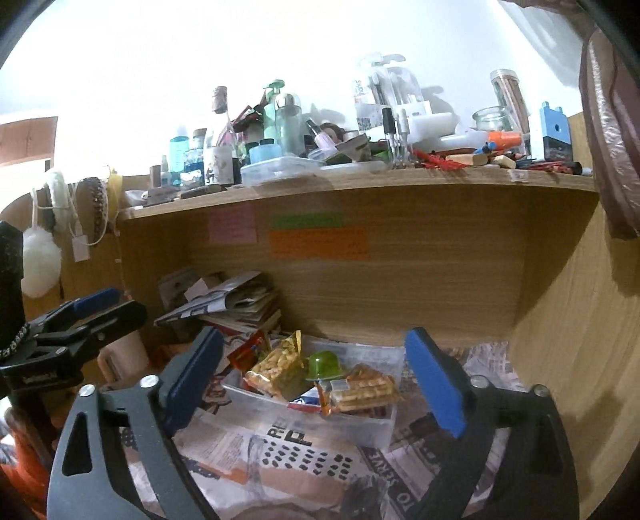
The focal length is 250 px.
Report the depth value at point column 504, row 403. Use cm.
roughly 5.4cm

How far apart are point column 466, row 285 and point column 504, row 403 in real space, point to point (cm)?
roughly 40.9cm

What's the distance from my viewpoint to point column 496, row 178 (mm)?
roughly 166mm

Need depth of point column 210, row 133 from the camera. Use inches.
roughly 11.8in

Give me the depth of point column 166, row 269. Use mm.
roughly 535mm

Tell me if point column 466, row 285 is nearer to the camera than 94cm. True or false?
true

